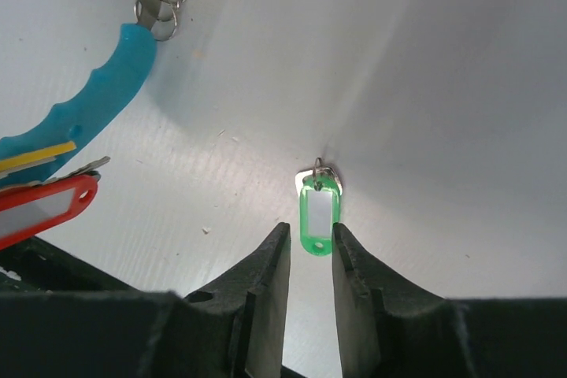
depth from camera for the red-tagged key at column 20, row 212
(in m) Just the number. Answer: 0.11
From where this photo was taken, how far away is the green-tagged key at column 321, row 184, in m? Just the number. Answer: 0.18
What's the green-tagged key at column 321, row 184's width, in m? Just the number. Answer: 0.02
Longest visible extent of the green-tagged key at column 321, row 184, in m? Just the number. Answer: 0.06
